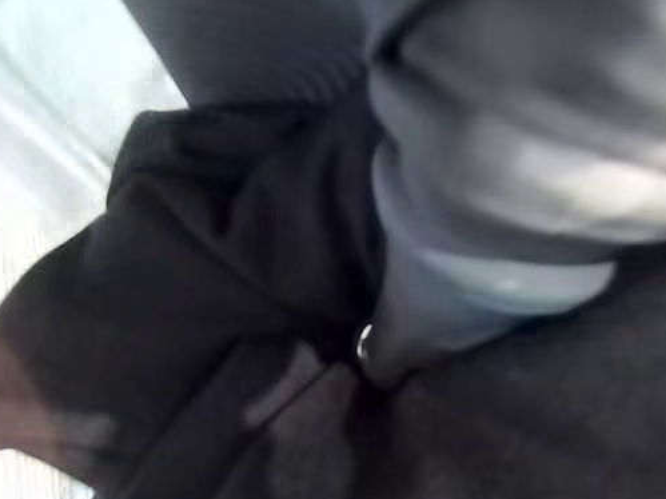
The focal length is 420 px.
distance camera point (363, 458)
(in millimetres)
Its depth is about 77 millimetres.

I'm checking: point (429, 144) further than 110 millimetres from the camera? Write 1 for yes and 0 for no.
0

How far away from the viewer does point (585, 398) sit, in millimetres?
It's roughly 55 millimetres from the lens.

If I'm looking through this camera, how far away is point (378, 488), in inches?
It's 2.8 inches away.

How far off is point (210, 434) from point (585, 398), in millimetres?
Around 76 millimetres, point to point.

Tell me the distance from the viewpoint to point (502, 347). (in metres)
Estimated at 0.070 metres.

